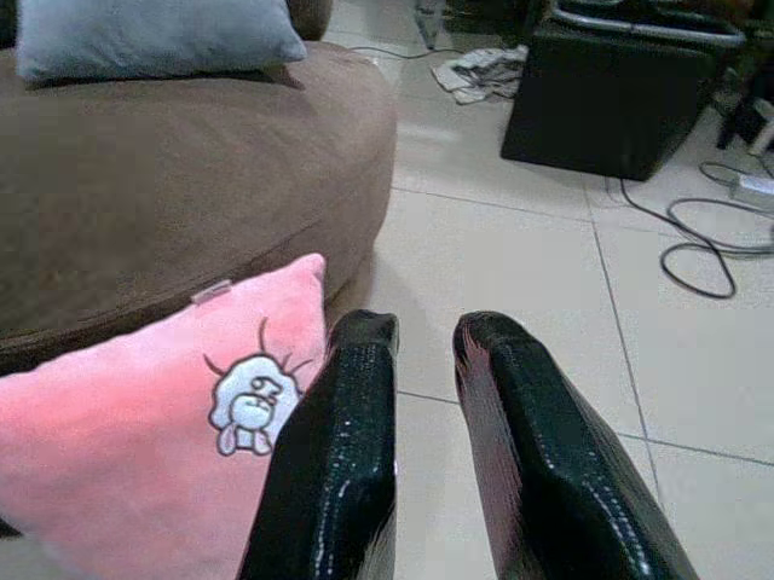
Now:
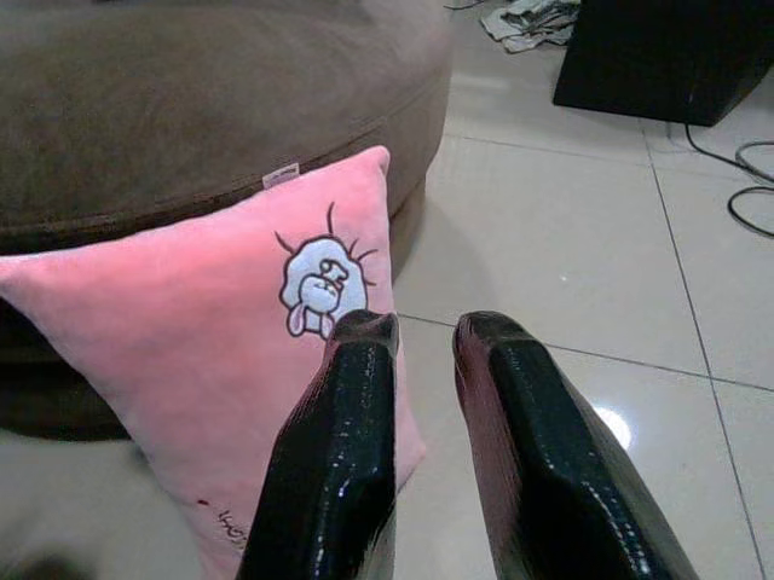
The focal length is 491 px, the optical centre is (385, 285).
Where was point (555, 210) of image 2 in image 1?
[501, 268]
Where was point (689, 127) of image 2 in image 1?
[625, 182]
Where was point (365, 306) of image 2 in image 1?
hidden
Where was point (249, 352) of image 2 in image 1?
[177, 477]
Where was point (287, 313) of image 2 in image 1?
[217, 434]
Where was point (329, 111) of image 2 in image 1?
[266, 212]
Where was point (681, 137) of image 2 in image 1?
[618, 191]
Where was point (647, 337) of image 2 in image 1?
[588, 399]
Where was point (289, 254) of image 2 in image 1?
[219, 376]
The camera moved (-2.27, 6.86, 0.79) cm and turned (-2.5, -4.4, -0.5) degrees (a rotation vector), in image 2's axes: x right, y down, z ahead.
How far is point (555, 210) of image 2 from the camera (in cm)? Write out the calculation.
Match in image 1: (501, 268)
Lens distortion: small
Without the rotation = (501, 268) rotated by (2.5, 4.4, 0.5) degrees = (542, 247)
Shift in y = 247 − 210 = 37 px
Pixels from centre = 247 − 285 = -38 px
Depth = (focal length × move down − pixels from centre × move ahead) / shift = (491 × 6.86 − (-38) × 0.79) / 37 = (3368.26 − (-30.02)) / 37 = 3398.28 / 37 = 91.8 cm
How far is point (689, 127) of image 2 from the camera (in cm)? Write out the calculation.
Match in image 1: (625, 182)
Lens distortion: small
Without the rotation = (625, 182) rotated by (2.5, 4.4, 0.5) degrees = (678, 157)
Shift in y = 157 − 127 = 30 px
Pixels from centre = 157 − 285 = -128 px
Depth = (focal length × move down − pixels from centre × move ahead) / shift = (491 × 6.86 − (-128) × 0.79) / 30 = (3368.26 − (-101.12)) / 30 = 3469.38 / 30 = 115.6 cm
